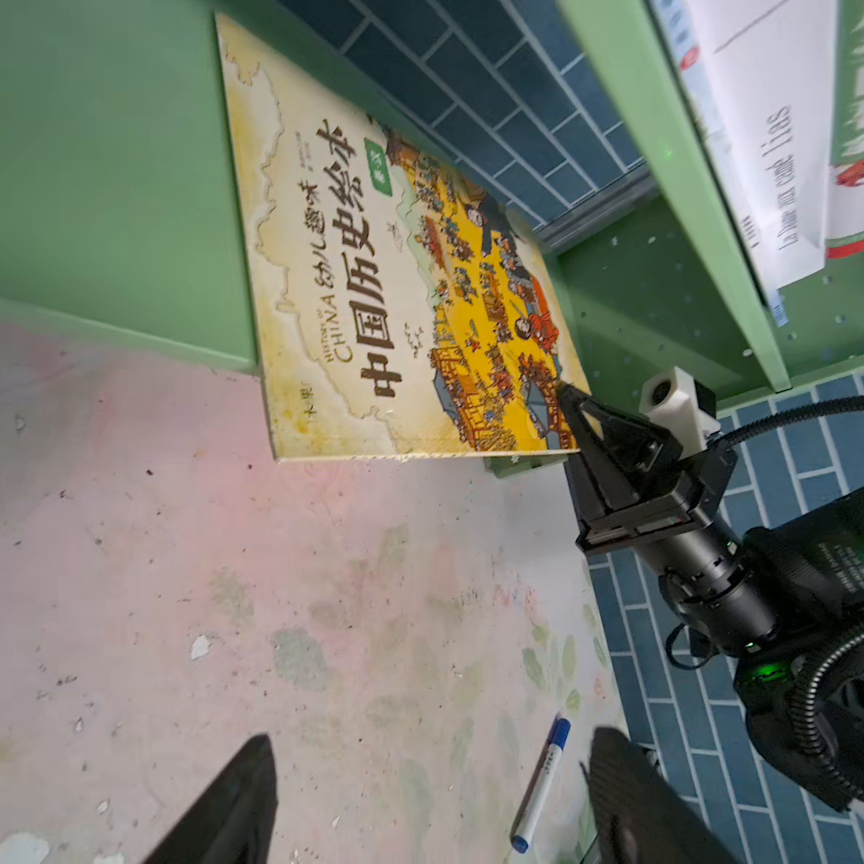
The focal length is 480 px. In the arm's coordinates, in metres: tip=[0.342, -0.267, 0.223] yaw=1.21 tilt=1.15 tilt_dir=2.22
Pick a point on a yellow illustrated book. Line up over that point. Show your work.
Yellow illustrated book: pixel (415, 340)
Spot straight below the gripper: (66, 728)
Gap right in the image ≈ 0.050 m
Gap up in the image ≈ 0.147 m
Image right, in the arm's axes = (cos(yaw), sin(yaw)) = (cos(1.21), sin(1.21)) = (0.353, 0.936)
Image up, in the arm's axes = (-sin(yaw), cos(yaw)) = (-0.936, 0.353)
Move = gap right · image right + gap up · image up = 0.050 · (0.353, 0.936) + 0.147 · (-0.936, 0.353) = (-0.120, 0.099) m
Goal = tip + move = (0.342, -0.267) + (-0.120, 0.099) = (0.222, -0.168) m
Length of the move = √((-0.120)² + 0.099²) = 0.156 m
Lined up already (within 0.02 m)? 0.156 ≥ 0.02, so no
